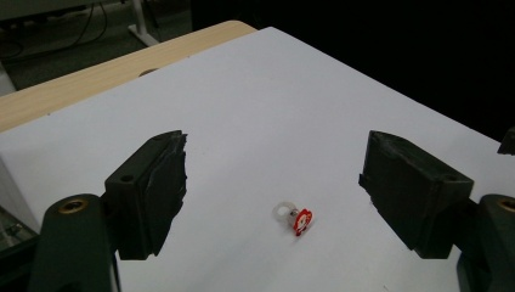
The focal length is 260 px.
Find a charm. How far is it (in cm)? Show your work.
Location: (287, 213)
Opposite edges: (279, 203), (307, 226)
Size in the image = sqrt((307 - 279)**2 + (226 - 203)**2) = 36 px
True size ~ 3.4 cm
Depth = focal length * true size / size in the image = 260 * 3.4 / 36 = 24.6 cm
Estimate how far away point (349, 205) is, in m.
0.269
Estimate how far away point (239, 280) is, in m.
0.212
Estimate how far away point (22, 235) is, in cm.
19.2
